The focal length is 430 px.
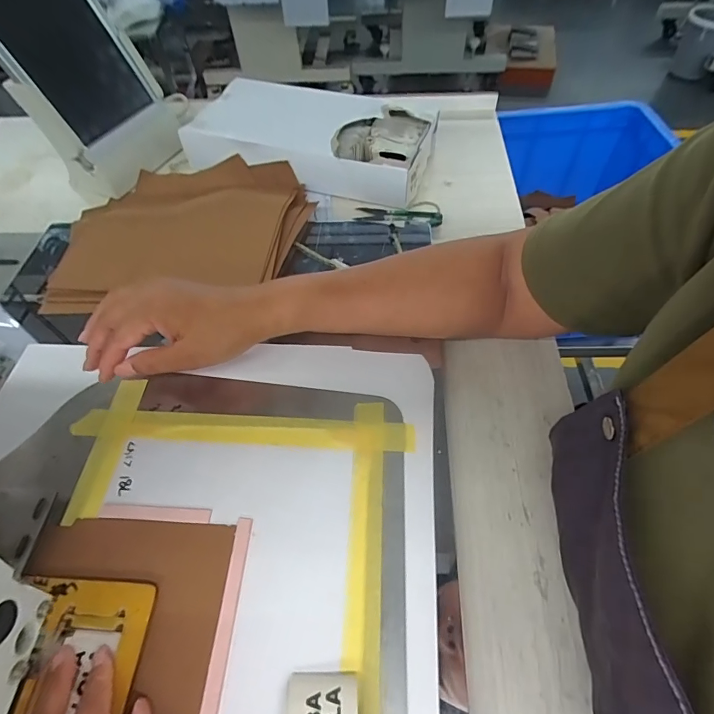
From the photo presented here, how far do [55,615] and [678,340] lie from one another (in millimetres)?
401

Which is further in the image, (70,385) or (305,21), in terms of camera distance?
(305,21)

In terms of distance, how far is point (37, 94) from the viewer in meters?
0.48

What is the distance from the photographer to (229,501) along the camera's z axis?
32.1 cm

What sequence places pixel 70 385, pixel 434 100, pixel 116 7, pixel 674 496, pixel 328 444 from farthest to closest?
pixel 116 7
pixel 434 100
pixel 70 385
pixel 328 444
pixel 674 496

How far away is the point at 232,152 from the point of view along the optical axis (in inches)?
21.42

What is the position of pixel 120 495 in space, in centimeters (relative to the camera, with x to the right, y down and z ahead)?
(-18.0, 10.6, 32.4)

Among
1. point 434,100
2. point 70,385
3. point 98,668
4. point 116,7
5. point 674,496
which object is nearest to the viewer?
point 674,496

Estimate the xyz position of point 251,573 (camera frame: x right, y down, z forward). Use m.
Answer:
(-0.072, 0.146, 0.288)

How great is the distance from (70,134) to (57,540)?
1.540 ft

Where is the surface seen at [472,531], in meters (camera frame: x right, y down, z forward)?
(0.086, 0.130, 0.316)

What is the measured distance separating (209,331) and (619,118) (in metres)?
0.80

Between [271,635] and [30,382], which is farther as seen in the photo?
[30,382]

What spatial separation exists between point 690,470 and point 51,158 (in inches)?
31.42

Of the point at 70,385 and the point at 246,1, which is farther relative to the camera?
the point at 246,1

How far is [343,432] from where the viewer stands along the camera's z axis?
1.131 ft

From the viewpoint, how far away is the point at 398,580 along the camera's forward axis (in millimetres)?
285

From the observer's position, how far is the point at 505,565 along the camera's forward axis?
303mm

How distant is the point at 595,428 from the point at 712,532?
6.6 centimetres

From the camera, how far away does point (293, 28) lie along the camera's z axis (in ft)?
7.00

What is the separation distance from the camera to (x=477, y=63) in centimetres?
227.4

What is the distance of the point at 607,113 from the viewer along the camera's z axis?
732mm

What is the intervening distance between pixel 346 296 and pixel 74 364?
0.852ft
